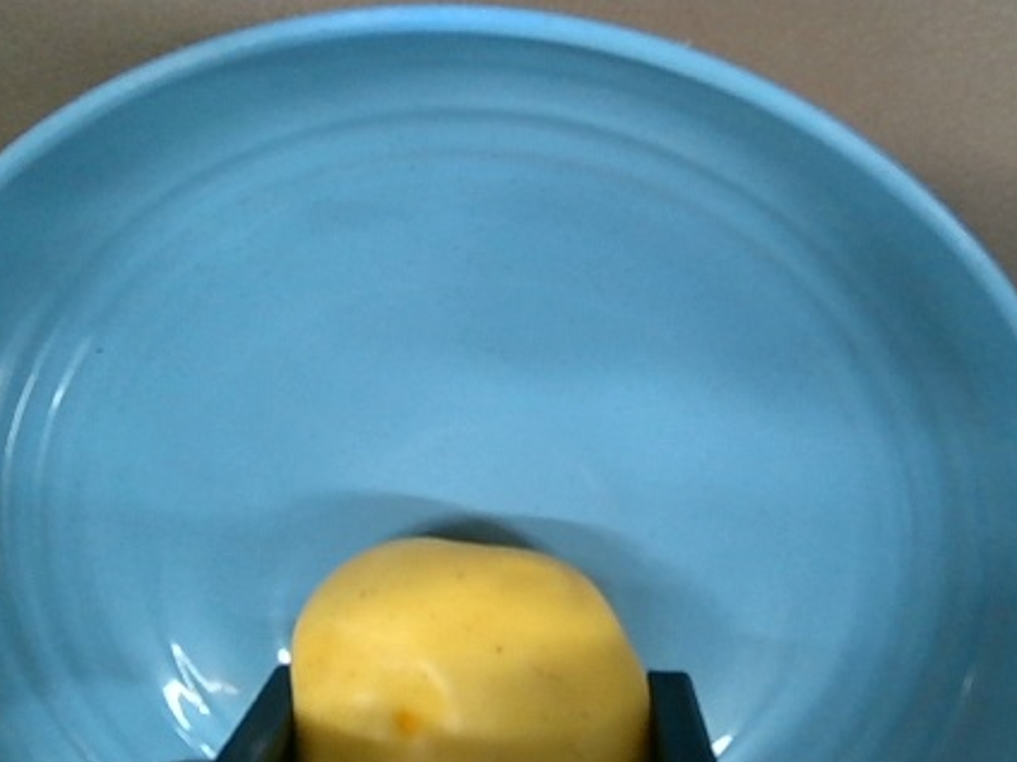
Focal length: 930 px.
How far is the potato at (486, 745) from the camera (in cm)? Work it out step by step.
Physical size ≈ 5.1 cm
Opposite edges: (300, 753), (648, 739)
Apparent size = sqrt((648 - 300)^2 + (753 - 739)^2) = 348 px
Depth = focal length * physical size / apparent size = 930 * 5.1 / 348 = 13.6 cm
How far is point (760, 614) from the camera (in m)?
0.161
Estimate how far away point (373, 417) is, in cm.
15.0
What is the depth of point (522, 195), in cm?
13.6
